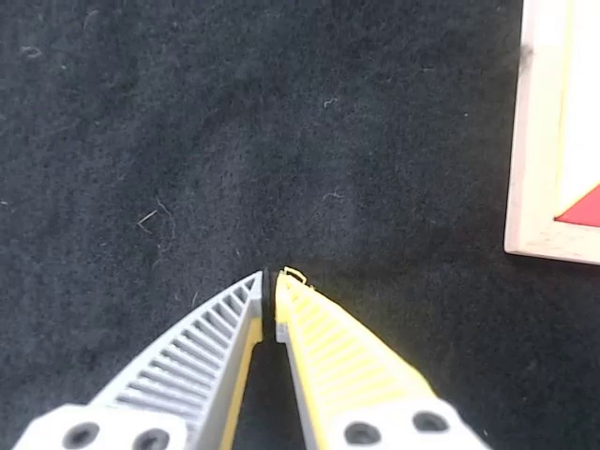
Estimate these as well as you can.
The camera's distance to the surface at (310, 60) comes out to 13.1 cm.
Of the surface at (247, 150) and the surface at (383, 357), the one nearer the lens is the surface at (383, 357).
The surface at (520, 332) lies at a distance from the surface at (247, 150) of about 9.7 cm.
Taking depth into account, the surface at (223, 263) and the surface at (507, 24) are 11.2 cm apart.
Taking depth into account, the surface at (310, 60) and the surface at (188, 110) are 4.0 cm apart.
Seen from the camera, the surface at (223, 263) lies at a depth of 12.7 cm.
